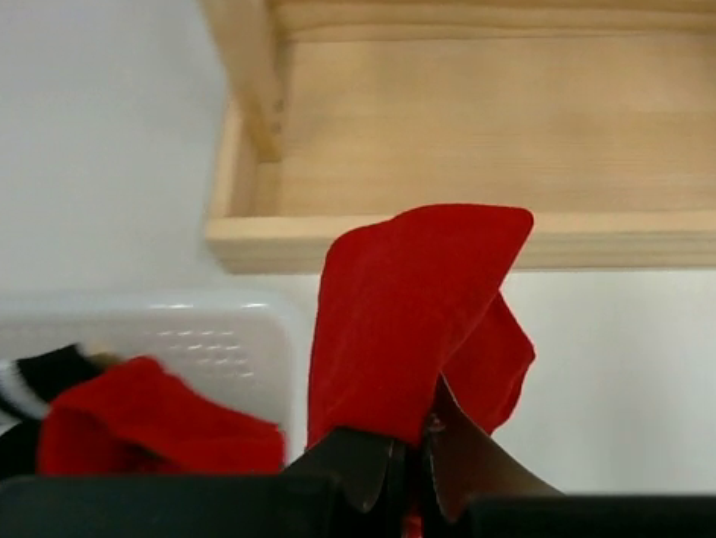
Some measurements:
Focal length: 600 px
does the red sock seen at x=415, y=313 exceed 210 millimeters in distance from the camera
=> no
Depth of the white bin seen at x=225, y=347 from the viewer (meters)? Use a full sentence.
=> In camera coordinates, the white bin seen at x=225, y=347 has a depth of 0.326 meters.
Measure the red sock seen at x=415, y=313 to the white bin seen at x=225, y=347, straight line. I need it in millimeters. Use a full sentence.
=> Taking depth into account, the red sock seen at x=415, y=313 and the white bin seen at x=225, y=347 are 218 millimeters apart.
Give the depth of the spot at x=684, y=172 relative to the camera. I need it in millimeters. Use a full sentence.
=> The estimated depth of the spot at x=684, y=172 from the camera is 426 millimeters.
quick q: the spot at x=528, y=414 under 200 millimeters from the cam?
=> no
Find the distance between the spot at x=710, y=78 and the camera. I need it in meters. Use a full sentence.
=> From where the picture was taken, the spot at x=710, y=78 is about 0.463 meters away.
